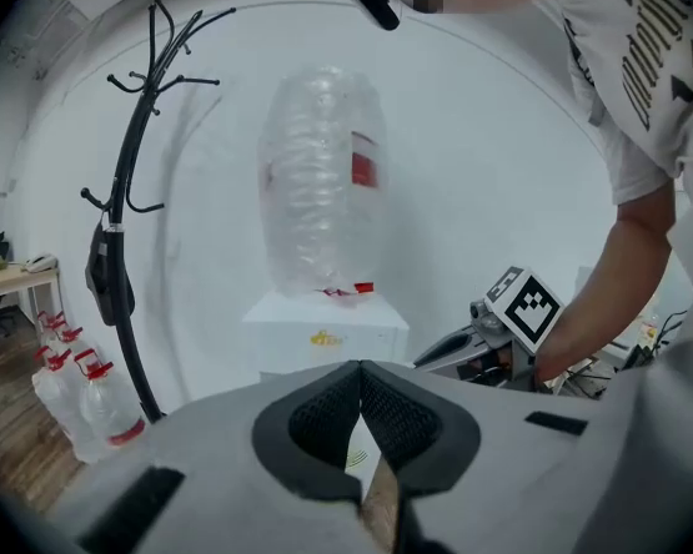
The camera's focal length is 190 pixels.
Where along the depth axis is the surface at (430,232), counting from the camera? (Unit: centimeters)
About 59.6 cm

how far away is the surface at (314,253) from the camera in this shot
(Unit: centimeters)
About 33.3 cm

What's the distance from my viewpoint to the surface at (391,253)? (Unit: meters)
About 0.595 m

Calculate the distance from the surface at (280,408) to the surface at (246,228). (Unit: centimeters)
About 59.5 cm

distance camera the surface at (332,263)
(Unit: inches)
About 13.4 in

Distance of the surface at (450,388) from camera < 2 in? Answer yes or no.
No

